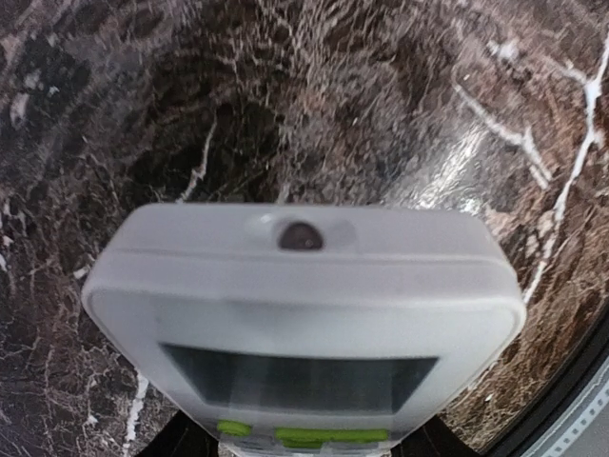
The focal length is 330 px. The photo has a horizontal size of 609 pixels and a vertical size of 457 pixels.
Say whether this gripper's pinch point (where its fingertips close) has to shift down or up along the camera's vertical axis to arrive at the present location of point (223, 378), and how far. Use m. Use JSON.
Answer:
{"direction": "up", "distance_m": 0.031}

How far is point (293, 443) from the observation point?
2.71 inches

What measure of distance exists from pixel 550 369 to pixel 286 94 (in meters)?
0.222

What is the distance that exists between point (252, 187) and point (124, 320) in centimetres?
8.7

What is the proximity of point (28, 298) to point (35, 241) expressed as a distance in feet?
0.108

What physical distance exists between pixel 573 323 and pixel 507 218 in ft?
0.327

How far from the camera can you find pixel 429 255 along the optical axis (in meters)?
0.034

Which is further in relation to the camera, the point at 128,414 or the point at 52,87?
the point at 128,414

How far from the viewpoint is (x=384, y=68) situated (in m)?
0.112

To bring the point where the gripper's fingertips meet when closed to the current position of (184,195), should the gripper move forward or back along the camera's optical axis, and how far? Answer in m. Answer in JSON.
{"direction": "forward", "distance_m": 0.026}

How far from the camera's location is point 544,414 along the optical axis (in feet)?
0.532

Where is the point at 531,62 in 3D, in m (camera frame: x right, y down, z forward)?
(0.112, -0.080, 0.113)

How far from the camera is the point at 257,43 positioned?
0.108m

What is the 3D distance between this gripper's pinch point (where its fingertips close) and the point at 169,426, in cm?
4.3

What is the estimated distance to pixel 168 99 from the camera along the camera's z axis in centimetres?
11.0

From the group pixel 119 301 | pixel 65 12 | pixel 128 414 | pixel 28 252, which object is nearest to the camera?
pixel 119 301

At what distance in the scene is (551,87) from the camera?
4.57 inches

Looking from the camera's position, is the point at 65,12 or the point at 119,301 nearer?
the point at 119,301

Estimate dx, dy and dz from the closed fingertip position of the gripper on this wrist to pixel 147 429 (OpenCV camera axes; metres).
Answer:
(-0.083, 0.055, 0.050)

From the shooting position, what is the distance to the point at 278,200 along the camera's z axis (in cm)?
12.1

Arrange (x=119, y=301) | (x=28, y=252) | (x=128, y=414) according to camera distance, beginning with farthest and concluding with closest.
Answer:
(x=128, y=414)
(x=28, y=252)
(x=119, y=301)

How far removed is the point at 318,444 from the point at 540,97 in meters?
0.167

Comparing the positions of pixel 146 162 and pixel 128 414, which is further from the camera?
pixel 128 414

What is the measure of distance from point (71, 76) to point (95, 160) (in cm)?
4.0

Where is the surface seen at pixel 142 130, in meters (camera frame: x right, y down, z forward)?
(-0.059, -0.038, 0.112)

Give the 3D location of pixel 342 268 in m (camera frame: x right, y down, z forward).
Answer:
(0.005, 0.004, 0.034)

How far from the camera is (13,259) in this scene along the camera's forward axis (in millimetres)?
119
